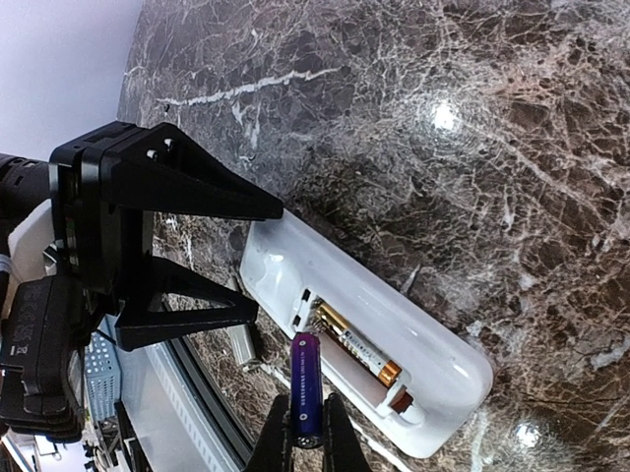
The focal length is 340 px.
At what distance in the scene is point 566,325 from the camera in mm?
79

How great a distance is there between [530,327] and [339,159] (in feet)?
0.34

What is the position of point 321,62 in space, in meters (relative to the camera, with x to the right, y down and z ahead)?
(0.008, -0.086, 0.150)

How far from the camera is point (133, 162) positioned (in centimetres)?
11.2

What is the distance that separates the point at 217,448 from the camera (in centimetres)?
26.0

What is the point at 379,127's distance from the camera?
0.423ft

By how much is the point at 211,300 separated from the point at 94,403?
0.71 meters

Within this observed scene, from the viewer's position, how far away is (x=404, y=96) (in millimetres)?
119

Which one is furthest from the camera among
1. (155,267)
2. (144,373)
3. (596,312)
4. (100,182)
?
(144,373)

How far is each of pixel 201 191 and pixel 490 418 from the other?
0.459 feet

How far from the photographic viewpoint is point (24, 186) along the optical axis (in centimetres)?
12.7

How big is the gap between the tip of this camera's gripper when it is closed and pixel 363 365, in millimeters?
35

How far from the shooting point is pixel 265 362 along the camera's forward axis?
0.20 metres

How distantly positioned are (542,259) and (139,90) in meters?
0.49

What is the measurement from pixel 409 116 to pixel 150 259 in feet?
0.56

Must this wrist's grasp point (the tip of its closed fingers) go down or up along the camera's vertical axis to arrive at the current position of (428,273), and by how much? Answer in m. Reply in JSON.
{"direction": "up", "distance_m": 0.038}

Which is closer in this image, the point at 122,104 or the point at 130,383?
the point at 122,104

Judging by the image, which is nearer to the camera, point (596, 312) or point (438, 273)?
point (596, 312)

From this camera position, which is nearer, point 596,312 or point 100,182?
point 596,312

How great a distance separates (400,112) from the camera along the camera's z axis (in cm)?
12.2

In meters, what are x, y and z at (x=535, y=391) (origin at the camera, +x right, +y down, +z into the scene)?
(0.076, 0.051, 0.086)

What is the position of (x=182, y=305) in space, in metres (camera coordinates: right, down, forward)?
(-0.113, 0.063, 0.293)

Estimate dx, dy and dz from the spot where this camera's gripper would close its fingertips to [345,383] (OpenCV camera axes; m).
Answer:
(0.015, 0.005, 0.030)

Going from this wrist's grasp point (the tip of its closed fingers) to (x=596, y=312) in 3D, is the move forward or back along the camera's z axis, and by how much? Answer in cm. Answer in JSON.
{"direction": "back", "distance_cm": 2.1}

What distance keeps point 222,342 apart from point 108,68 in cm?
56.1

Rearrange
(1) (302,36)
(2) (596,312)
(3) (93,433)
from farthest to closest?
1. (3) (93,433)
2. (1) (302,36)
3. (2) (596,312)

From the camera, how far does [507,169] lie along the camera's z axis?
93 millimetres
